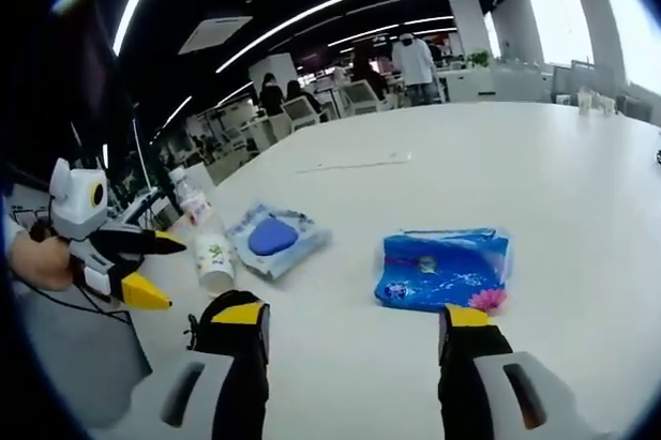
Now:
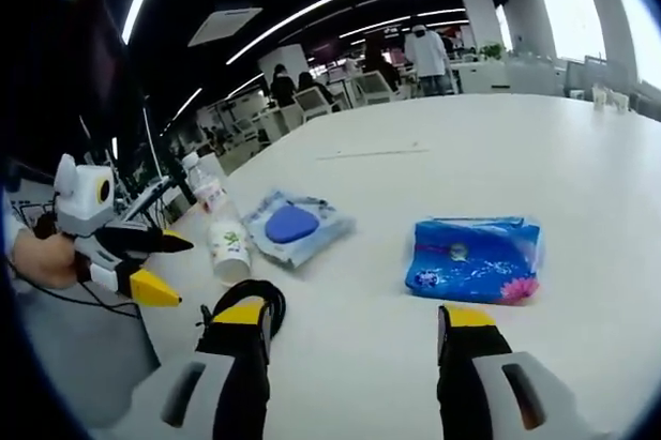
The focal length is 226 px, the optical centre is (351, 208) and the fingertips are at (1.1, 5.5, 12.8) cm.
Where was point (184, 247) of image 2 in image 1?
[177, 249]
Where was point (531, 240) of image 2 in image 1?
[500, 252]
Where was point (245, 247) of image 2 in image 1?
[229, 260]
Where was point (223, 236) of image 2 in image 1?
[208, 248]
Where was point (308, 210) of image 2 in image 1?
[288, 223]
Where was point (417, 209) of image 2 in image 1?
[391, 222]
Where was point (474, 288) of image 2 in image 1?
[441, 299]
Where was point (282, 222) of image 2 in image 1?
[264, 234]
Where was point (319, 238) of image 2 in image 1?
[298, 250]
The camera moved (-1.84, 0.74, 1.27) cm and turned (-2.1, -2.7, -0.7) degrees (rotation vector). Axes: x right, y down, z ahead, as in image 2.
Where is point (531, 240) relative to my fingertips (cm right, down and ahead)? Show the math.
In image 1: (500, 252)
Lens distortion: too large to triangulate
Depth by eye: about 15.9 cm
Right of the camera: about 16.7 cm
Down from the camera: about 3.0 cm
From the fingertips = (right, down, depth) - fingertips = (16.7, 3.0, 15.9) - (1.1, 5.5, 12.8) = (15.6, -2.5, 3.1) cm
Would the fingertips close on that exact spot? no
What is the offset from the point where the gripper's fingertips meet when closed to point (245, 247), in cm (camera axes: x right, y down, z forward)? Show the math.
In image 1: (229, 260)
Lens distortion: too large to triangulate
Depth by eye: about 29.8 cm
Right of the camera: about -15.3 cm
Down from the camera: about 5.8 cm
From the fingertips = (right, down, depth) - fingertips = (-15.3, 5.8, 29.8) - (1.1, 5.5, 12.8) = (-16.4, 0.3, 17.0) cm
Would the fingertips close on that exact spot? no
